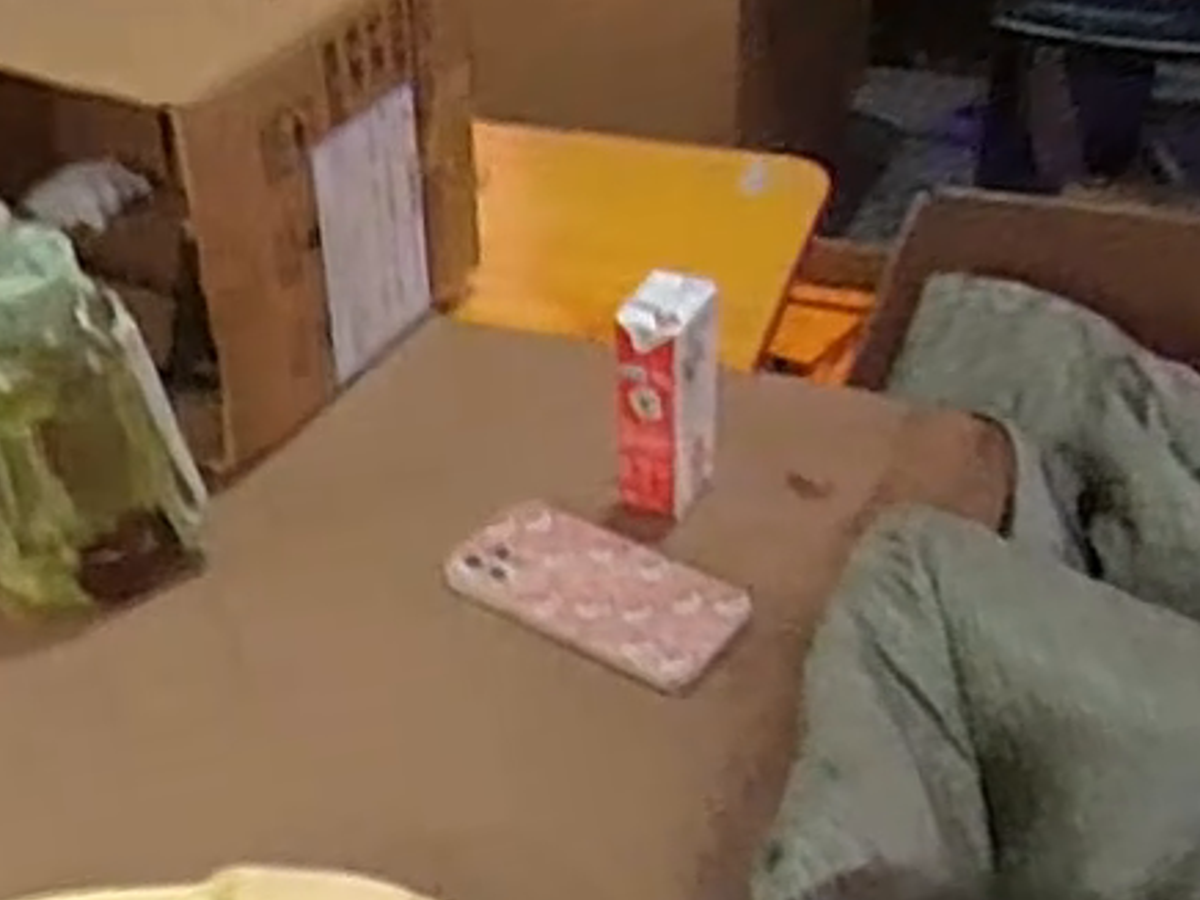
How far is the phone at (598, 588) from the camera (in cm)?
86.8
